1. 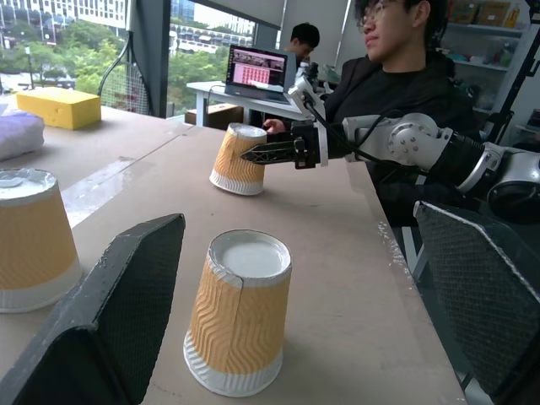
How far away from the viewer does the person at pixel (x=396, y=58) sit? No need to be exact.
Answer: 88 centimeters
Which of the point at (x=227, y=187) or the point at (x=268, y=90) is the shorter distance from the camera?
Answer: The point at (x=227, y=187)
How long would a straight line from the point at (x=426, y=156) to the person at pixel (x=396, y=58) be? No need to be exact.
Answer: 58 centimeters
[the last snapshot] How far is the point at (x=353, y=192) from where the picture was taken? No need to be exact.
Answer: 55 centimeters
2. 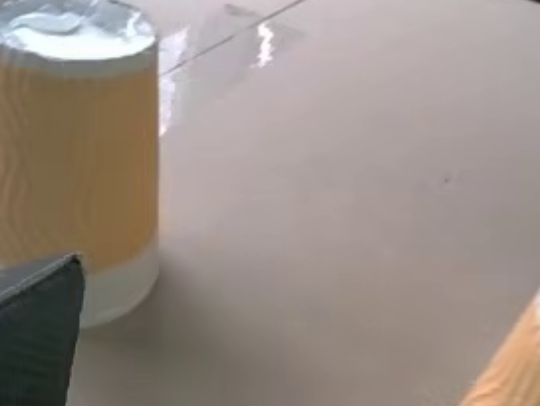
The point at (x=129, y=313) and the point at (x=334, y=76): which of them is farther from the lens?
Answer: The point at (x=334, y=76)
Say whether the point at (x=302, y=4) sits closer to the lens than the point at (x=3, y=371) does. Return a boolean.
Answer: False
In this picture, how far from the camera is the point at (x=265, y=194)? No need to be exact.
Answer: 33 centimeters
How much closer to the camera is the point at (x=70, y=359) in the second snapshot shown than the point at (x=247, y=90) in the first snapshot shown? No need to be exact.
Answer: 143 centimeters
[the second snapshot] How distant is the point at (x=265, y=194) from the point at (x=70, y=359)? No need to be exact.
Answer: 24 centimeters
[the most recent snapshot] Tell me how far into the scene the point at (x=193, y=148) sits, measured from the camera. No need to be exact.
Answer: 36 centimeters
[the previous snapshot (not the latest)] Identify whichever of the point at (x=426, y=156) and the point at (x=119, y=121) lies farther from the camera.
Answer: The point at (x=119, y=121)
